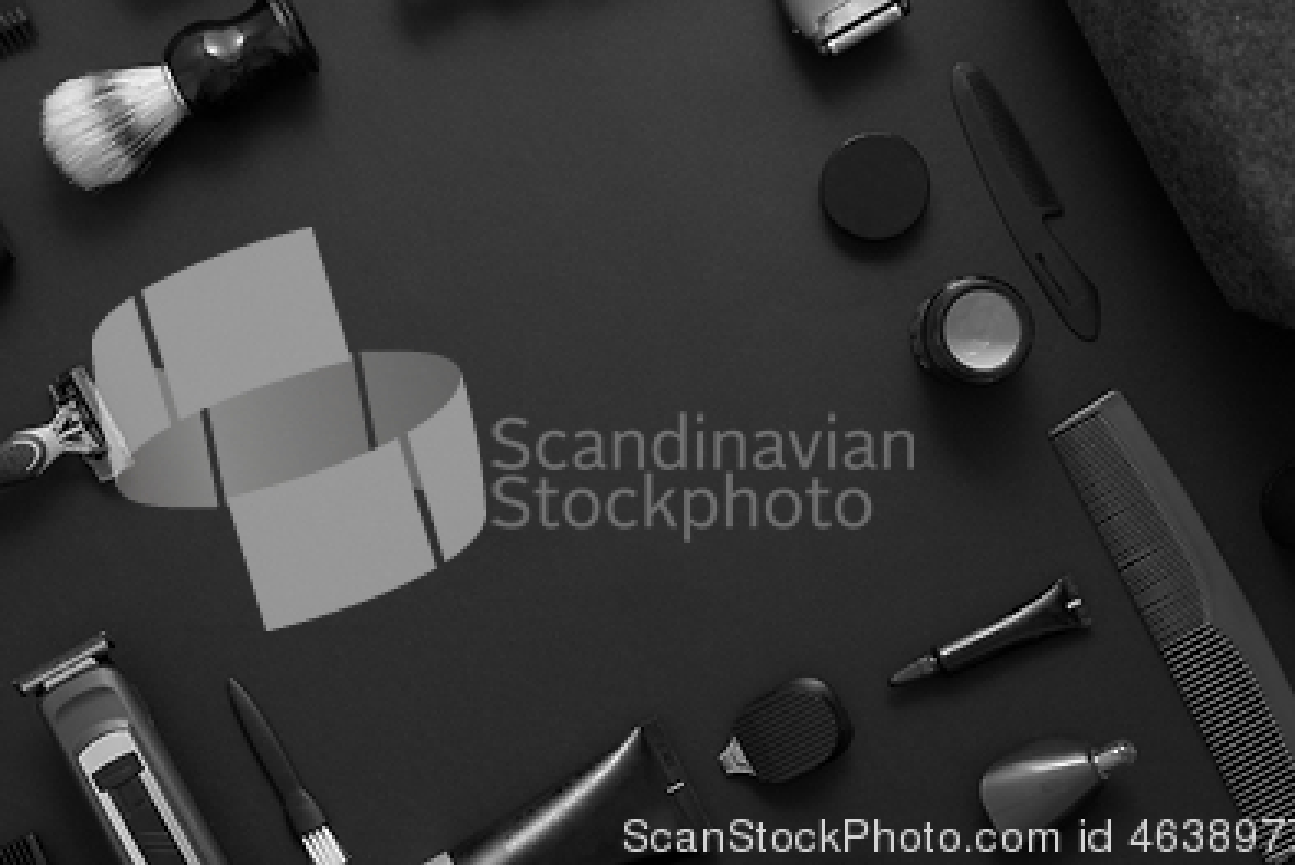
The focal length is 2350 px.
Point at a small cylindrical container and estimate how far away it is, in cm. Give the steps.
Pixel: (974, 330)
Opposite edges: (912, 340), (1033, 323)
Size in pixels = sqrt((1033 - 912)^2 + (340 - 323)^2) = 122 px
Physical size ≈ 4.7 cm
Distance = focal length * physical size / size in pixels = 2350 * 4.7 / 122 = 90.5 cm
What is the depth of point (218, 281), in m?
0.933
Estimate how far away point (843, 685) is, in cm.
92.4
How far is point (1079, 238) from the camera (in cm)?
92.8
